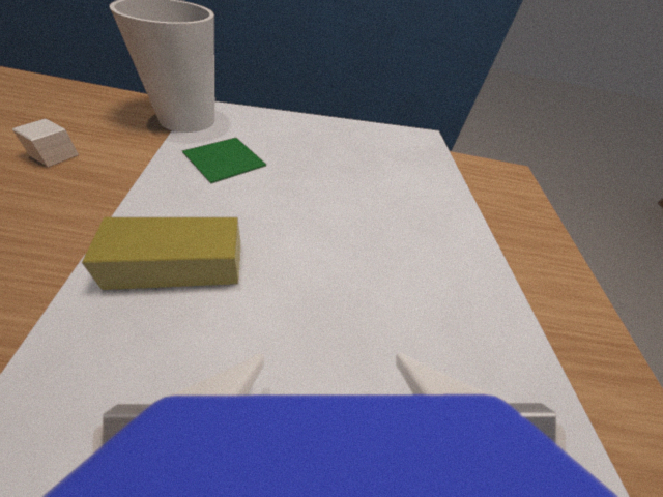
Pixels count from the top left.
Measure the straight-line distance from the tile at [224, 159] to the cup at [172, 58].
About 87 mm
Distance of the block at [165, 252] from the lens?
About 171 mm
How far off is the tile at [224, 159] from whoever took this picture?
About 280 mm
Of the two, point [277, 55] and point [342, 223], which one is farther back?
Point [277, 55]
